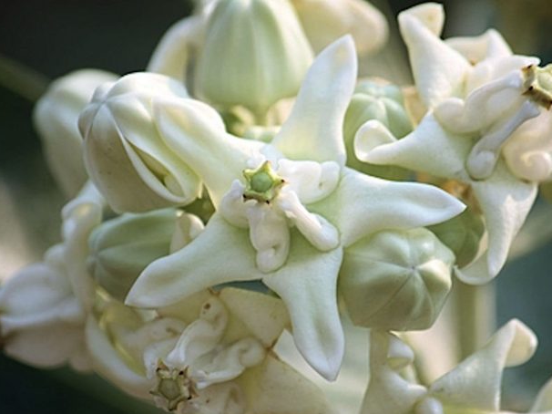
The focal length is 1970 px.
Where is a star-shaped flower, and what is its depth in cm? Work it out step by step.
Position in the image: (285, 206)
Edge pixels: (162, 305), (356, 64)
Size in pixels = √((356 - 162)² + (305 - 64)²) = 309 px
Physical size ≈ 3.7 cm
Distance from the camera = focal length × physical size / size in pixels = 1970 × 3.7 / 309 = 23.6 cm
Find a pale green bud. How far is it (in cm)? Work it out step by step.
Position in the image: (137, 245)
Edge pixels: (91, 272), (190, 214)
Size in pixels = √((190 - 91)² + (272 - 214)²) = 115 px
Physical size ≈ 1.5 cm
Distance from the camera = focal length × physical size / size in pixels = 1970 × 1.5 / 115 = 25.7 cm
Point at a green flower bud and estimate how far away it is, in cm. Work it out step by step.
Position in the image: (396, 280)
Edge pixels: (342, 296), (454, 261)
Size in pixels = √((454 - 342)² + (296 - 261)²) = 117 px
Physical size ≈ 1.4 cm
Distance from the camera = focal length × physical size / size in pixels = 1970 × 1.4 / 117 = 23.6 cm
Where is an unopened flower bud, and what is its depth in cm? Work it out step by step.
Position in the image: (135, 146)
Edge pixels: (118, 80), (151, 208)
Size in pixels = √((151 - 118)² + (208 - 80)²) = 132 px
Physical size ≈ 1.6 cm
Distance from the camera = focal length × physical size / size in pixels = 1970 × 1.6 / 132 = 23.9 cm
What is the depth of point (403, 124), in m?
0.252
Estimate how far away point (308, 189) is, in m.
0.240
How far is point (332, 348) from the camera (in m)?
0.232
